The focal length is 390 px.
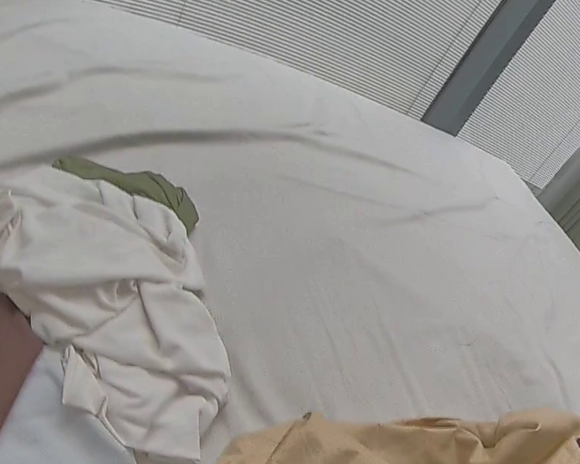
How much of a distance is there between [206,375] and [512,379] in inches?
16.49

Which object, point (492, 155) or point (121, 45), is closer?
point (121, 45)

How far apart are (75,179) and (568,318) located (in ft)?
2.916

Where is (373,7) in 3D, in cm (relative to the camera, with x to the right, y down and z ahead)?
(23.9, -75.8, 121.5)

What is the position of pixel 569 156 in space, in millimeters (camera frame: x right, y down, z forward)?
(1309, -426, 1560)

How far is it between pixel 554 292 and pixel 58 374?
90.0cm

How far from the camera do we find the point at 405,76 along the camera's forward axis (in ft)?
4.561

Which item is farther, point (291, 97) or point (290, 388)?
point (291, 97)

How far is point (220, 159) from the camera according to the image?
594mm

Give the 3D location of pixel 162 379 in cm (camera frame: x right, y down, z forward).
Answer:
(-10.1, 10.7, 28.5)

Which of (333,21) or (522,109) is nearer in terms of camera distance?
(333,21)

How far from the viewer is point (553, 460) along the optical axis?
0.756 feet

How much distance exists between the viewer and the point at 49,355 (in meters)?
0.266

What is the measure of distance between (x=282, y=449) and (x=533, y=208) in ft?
4.251

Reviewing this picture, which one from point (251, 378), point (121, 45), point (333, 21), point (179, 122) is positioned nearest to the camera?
point (251, 378)

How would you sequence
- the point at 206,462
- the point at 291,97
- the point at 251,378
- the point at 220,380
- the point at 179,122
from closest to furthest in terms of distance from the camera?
the point at 206,462
the point at 220,380
the point at 251,378
the point at 179,122
the point at 291,97

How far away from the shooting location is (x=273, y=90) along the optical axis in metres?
0.919

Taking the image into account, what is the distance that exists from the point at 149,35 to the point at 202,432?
0.911 m

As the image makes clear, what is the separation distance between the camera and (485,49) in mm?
1284

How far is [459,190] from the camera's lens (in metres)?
0.941

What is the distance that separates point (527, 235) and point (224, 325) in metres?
0.906

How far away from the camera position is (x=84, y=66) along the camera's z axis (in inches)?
26.04

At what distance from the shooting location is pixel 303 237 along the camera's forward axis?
52.7 cm
